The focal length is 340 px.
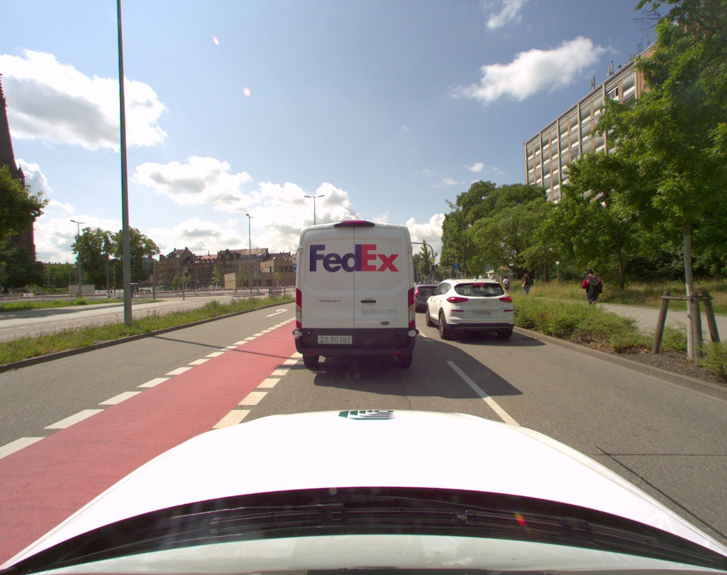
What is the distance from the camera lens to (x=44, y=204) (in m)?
24.8

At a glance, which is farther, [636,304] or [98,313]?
[98,313]

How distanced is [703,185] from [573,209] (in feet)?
43.8

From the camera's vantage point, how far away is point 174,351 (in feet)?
25.1

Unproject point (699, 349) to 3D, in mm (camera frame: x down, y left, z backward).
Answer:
(930, -5086, -5143)

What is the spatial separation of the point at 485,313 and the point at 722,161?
4895 mm

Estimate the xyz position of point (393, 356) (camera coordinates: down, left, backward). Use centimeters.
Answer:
(107, -46, -528)

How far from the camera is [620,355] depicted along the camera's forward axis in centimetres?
651

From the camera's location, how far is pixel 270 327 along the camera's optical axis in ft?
38.9

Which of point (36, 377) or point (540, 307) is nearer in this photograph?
point (36, 377)

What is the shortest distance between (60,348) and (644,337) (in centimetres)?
1245

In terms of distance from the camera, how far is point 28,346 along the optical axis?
7.22 m

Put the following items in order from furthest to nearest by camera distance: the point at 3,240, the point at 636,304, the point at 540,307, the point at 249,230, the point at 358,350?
the point at 249,230 > the point at 3,240 > the point at 636,304 > the point at 540,307 > the point at 358,350

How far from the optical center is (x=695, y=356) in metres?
5.45

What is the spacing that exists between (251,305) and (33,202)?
19150 mm

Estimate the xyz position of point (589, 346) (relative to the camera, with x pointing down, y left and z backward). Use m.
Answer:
(1.27, -4.92, -7.38)

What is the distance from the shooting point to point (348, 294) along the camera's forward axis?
539cm

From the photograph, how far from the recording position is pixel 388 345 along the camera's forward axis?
5.34m

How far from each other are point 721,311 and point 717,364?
899 centimetres

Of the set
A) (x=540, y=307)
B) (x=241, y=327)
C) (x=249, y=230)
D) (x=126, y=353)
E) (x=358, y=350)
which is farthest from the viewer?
(x=249, y=230)

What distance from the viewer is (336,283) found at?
540 cm

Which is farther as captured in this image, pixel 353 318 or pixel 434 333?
pixel 434 333

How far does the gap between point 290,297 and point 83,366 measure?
2147 centimetres
